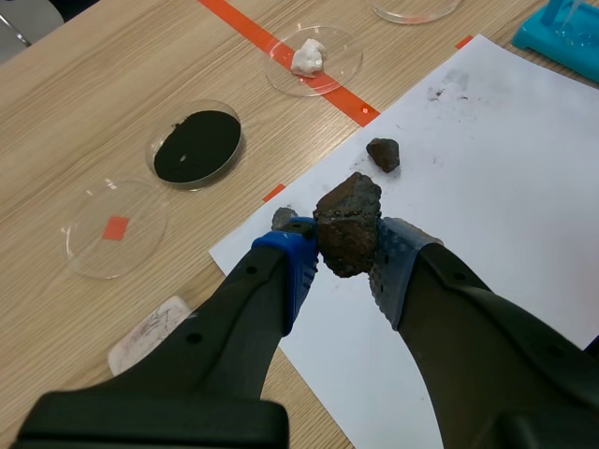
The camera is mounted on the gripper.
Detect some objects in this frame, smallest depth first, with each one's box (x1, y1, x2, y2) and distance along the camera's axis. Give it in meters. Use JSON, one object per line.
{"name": "blue plastic object", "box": [252, 217, 318, 336], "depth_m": 0.126}
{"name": "white paper sheet", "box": [211, 36, 599, 449], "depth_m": 0.271}
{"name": "blue plastic object", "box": [513, 0, 599, 82], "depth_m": 0.282}
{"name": "orange tape strip", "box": [103, 216, 129, 240], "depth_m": 0.303}
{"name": "petri dish", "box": [63, 180, 168, 279], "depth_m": 0.304}
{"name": "orange tape strip", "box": [197, 0, 380, 126], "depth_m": 0.315}
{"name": "black powder", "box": [153, 110, 241, 183], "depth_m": 0.322}
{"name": "petri dish", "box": [146, 100, 243, 190], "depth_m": 0.323}
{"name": "white lump", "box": [291, 38, 327, 78], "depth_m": 0.329}
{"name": "petri dish", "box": [265, 25, 363, 96], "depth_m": 0.338}

